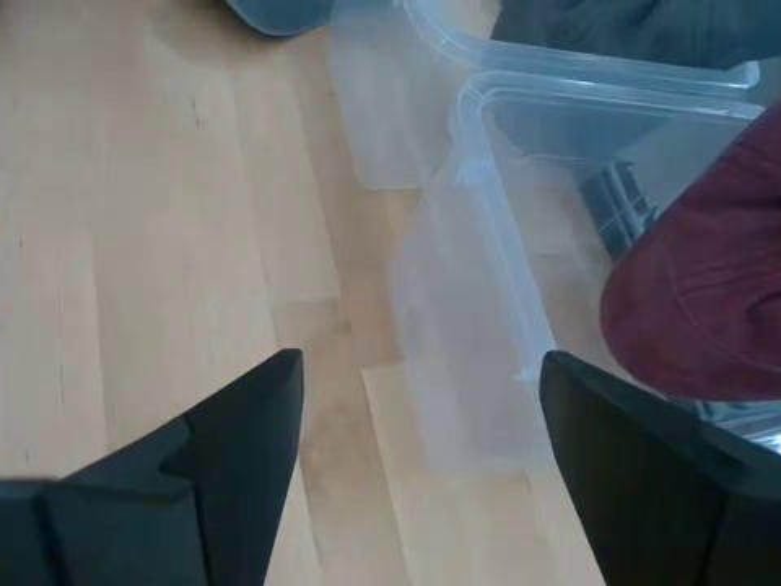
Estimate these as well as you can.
Give me the depth of the cloth seen at (693, 33).
29.8 centimetres
For alignment with the cloth seen at (693, 33), how should the TCP move across and up or down in its own frame?
16.9 centimetres to the right and 9.0 centimetres up
is the hat seen at (752, 292) more right than the gripper fingers
yep
39 centimetres forward along the gripper axis — would that still leave it short of the hat seen at (752, 292)?
nope
